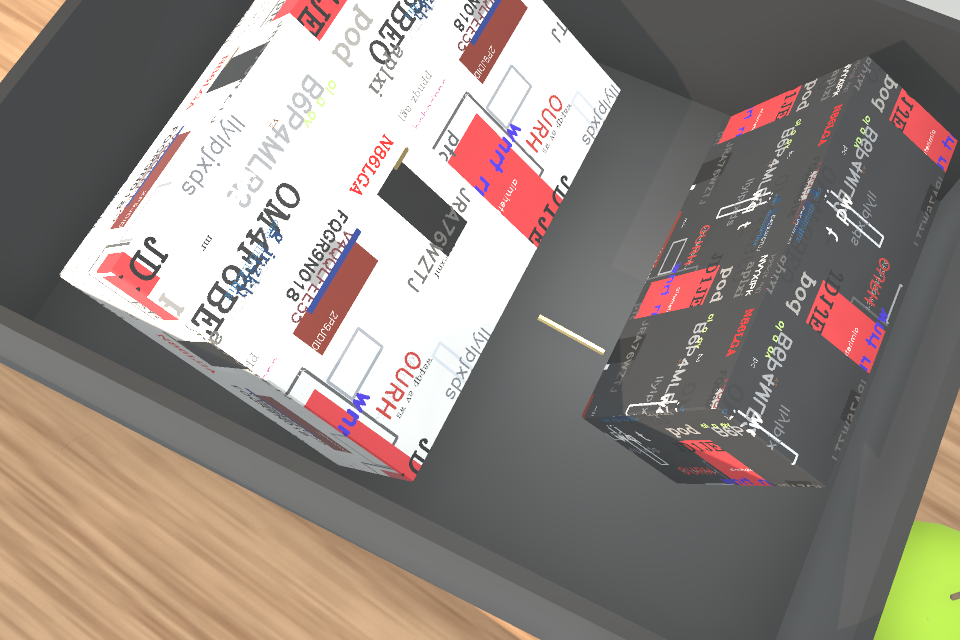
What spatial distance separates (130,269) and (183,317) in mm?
26

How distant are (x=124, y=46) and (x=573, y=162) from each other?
0.221 metres

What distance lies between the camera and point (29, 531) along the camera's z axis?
49.1 centimetres

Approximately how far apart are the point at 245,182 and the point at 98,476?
185 millimetres

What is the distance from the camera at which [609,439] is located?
504 millimetres

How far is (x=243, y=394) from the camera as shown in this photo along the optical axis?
1.494 feet

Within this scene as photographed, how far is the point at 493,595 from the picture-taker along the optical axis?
1.367 feet

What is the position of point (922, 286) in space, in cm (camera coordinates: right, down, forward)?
(21.1, -1.6, 50.2)

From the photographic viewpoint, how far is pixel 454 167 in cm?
46.2

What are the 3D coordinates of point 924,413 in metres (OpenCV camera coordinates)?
(0.168, 0.035, 0.397)

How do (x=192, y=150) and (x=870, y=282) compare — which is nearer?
(x=192, y=150)

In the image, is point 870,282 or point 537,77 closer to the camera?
point 870,282

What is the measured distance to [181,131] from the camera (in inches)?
16.56

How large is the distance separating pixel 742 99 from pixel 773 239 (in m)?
0.154

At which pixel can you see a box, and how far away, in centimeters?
[776, 285], 41.3 centimeters

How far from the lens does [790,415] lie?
1.339 ft

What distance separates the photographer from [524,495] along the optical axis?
1.620ft

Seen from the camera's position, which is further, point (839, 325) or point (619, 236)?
point (619, 236)
